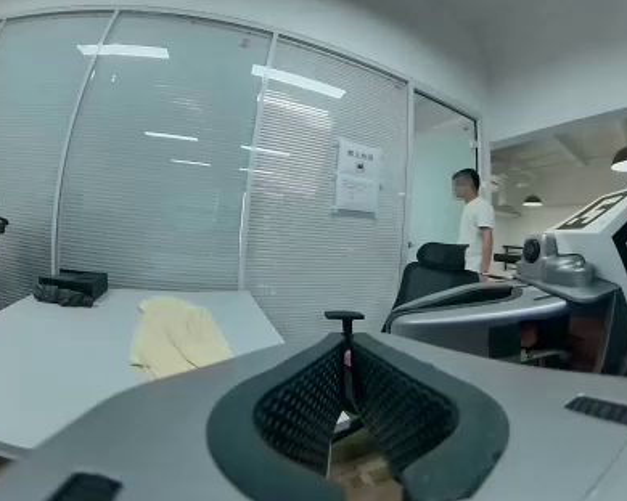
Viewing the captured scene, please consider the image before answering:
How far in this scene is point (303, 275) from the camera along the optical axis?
4.705 feet

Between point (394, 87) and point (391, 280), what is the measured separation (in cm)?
144.3

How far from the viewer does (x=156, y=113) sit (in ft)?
3.57

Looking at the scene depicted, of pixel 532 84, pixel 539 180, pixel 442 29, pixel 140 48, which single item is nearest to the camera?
pixel 140 48

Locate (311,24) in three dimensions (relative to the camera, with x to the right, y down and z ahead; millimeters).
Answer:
(-58, -1540, 1253)

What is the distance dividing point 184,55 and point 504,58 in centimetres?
293.0

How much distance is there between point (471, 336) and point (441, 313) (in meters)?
0.02

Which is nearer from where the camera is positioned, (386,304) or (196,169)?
(196,169)

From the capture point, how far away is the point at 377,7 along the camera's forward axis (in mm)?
1374

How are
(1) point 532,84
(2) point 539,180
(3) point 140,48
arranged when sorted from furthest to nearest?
(2) point 539,180
(1) point 532,84
(3) point 140,48

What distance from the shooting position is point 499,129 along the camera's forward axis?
1.74 metres

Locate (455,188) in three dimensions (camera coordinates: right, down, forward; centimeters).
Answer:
(117.2, -49.4, 174.9)

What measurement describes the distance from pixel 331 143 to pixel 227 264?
0.94 m

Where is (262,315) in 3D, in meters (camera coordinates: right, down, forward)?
(-0.202, 0.261, 0.966)

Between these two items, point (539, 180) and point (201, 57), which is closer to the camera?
point (201, 57)

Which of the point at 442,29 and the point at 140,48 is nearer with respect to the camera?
the point at 140,48

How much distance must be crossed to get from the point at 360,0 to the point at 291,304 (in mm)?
2372

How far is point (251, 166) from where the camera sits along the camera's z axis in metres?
1.28

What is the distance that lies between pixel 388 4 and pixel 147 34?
191.5cm

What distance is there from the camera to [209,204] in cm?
124.1

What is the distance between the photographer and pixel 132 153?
1.08 meters

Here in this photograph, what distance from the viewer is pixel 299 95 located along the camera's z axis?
1.31 meters

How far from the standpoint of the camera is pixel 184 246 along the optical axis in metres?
1.23
